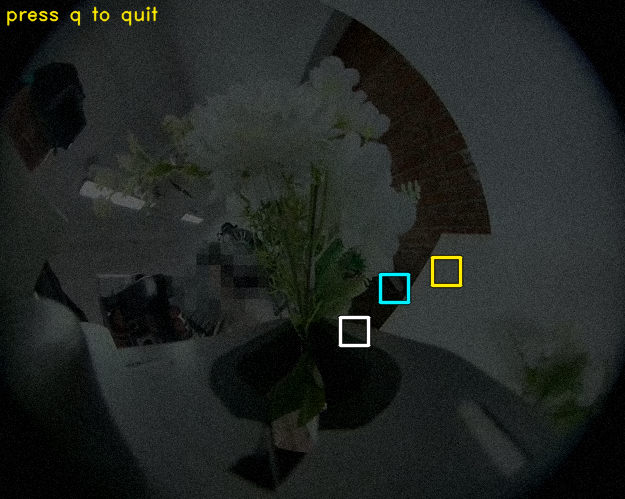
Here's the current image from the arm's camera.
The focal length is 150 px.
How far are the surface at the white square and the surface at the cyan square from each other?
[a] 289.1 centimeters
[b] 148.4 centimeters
[b]
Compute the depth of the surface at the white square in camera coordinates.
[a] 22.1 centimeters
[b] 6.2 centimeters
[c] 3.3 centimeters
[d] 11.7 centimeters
[b]
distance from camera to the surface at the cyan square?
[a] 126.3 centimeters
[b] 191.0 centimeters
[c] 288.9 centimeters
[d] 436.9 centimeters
[a]
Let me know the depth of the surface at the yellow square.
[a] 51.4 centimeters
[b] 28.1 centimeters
[b]
